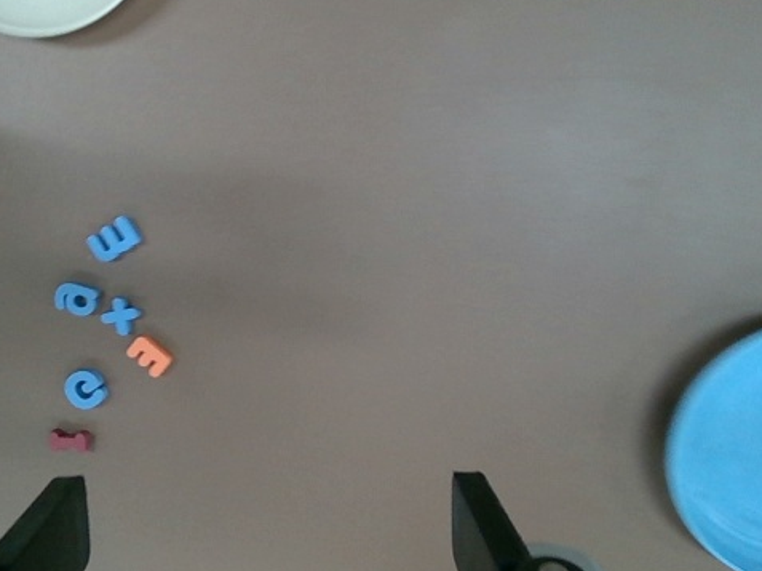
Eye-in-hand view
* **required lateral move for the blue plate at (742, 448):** Right.
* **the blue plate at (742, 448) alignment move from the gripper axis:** Right 324 millimeters, then down 108 millimeters.
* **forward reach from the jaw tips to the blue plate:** 263 millimeters.
